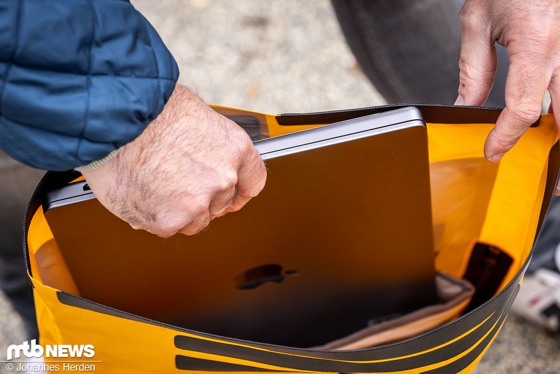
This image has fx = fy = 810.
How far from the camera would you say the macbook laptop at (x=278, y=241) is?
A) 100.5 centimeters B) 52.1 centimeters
B

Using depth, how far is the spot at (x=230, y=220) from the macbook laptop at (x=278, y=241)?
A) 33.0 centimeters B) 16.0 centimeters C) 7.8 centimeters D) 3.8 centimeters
D

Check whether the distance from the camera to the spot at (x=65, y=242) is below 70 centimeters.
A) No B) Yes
B

